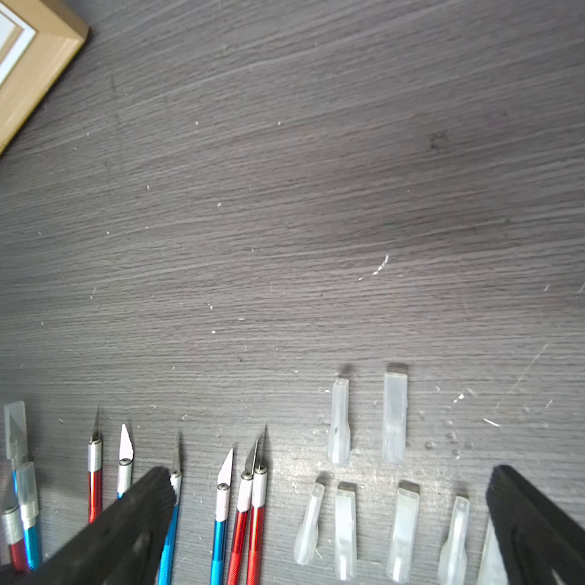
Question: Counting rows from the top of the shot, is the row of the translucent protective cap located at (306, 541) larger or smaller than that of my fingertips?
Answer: Larger.

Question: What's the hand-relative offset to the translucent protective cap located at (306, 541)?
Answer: Left 2.0 cm, down 11.7 cm, forward 4.8 cm.

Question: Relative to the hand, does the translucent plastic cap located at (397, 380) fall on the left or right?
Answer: Right.

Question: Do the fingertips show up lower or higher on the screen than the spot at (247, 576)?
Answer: Higher.

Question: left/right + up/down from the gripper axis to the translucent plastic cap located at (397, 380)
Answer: Right 3.0 cm, down 2.6 cm.

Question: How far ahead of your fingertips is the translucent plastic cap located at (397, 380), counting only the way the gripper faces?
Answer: Around 7.2 cm.

